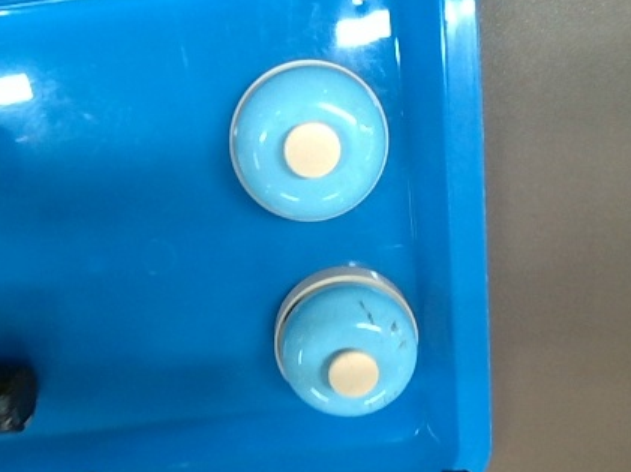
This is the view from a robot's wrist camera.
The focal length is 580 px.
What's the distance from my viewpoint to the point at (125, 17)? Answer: Around 0.232 m.
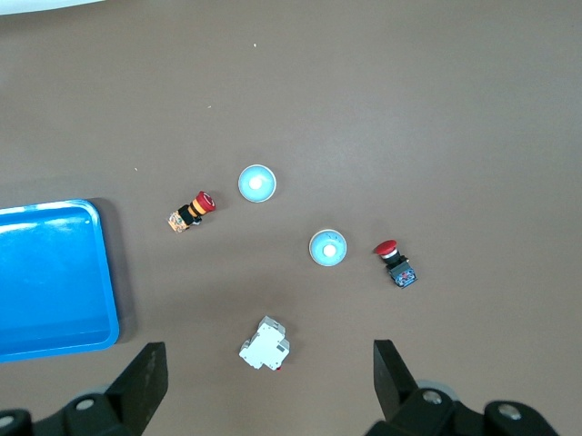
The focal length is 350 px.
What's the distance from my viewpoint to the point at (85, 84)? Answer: Around 0.594 m.
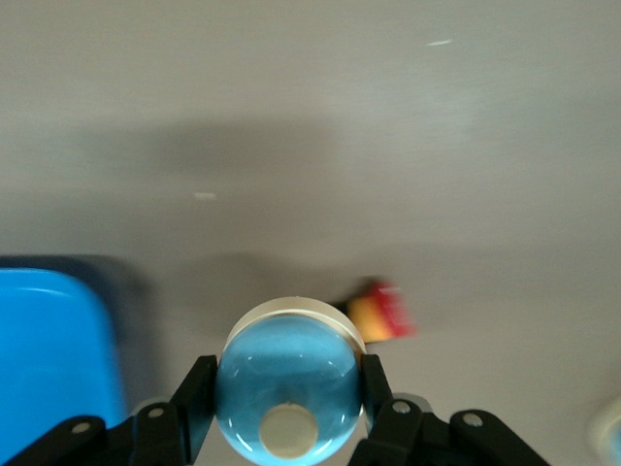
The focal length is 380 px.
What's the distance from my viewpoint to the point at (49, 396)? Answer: Around 0.279 m.
